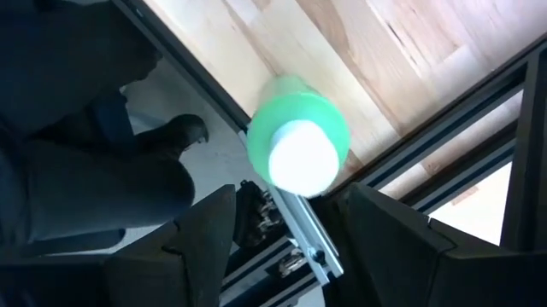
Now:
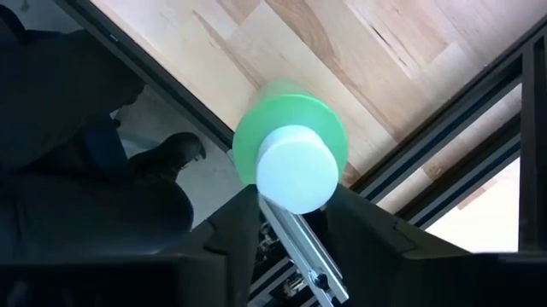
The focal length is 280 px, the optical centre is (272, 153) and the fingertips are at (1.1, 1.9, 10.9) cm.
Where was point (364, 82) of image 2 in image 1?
[375, 77]
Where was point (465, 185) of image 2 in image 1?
[460, 182]
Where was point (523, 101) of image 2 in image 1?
[522, 107]
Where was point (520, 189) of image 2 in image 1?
[507, 196]
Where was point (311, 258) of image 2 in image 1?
[311, 236]
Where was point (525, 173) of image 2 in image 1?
[513, 181]
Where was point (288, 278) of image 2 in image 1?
[283, 258]
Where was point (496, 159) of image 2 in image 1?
[491, 161]
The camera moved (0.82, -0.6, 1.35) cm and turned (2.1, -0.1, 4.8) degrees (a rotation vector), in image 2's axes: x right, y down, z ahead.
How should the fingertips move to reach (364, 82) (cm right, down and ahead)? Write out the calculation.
In image 1: (375, 77)
Lens distortion: small
Corrected for the turn = (375, 77) rotated by (-2.1, 0.1, -4.8) degrees = (368, 80)
Shift in x = 368 - 364 = 4 px, too small to triangulate
Estimated depth ~ 24.0 cm
Right of the camera = (x - centre x) * depth / focal length = (364 - 272) * 24.0 / 280 = 7.9 cm
Down from the camera = (y - centre y) * depth / focal length = (82 - 153) * 24.0 / 280 = -6.1 cm
Offset = (right, down, depth) - fingertips = (7.9, -6.1, 24.0) - (1.1, 1.9, 10.9) = (6.8, -8.0, 13.1) cm
If I closed now, would that point be between the fingertips? no
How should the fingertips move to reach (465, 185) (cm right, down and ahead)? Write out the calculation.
In image 1: (460, 182)
Lens distortion: small
Corrected for the turn = (460, 182) rotated by (-2.1, 0.1, -4.8) degrees = (464, 176)
Shift in y = 176 - 185 = -9 px, too small to triangulate
Estimated depth ~ 25.4 cm
Right of the camera ~ 17.7 cm
Down from the camera ~ 3.0 cm
Offset = (right, down, depth) - fingertips = (17.7, 3.0, 25.4) - (1.1, 1.9, 10.9) = (16.6, 1.1, 14.5) cm
If I closed now, would that point be between the fingertips? no
